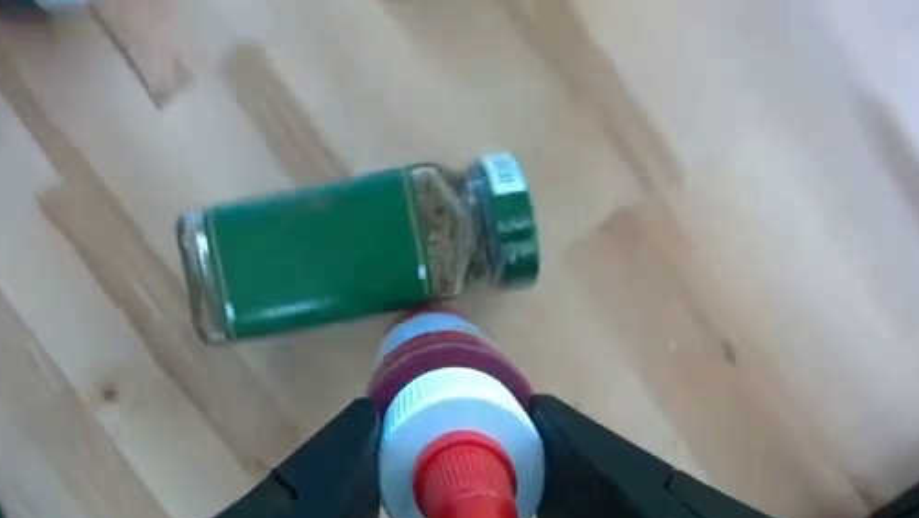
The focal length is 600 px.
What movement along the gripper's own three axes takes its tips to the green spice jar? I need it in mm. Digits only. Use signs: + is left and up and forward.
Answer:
[+30, +16, +77]
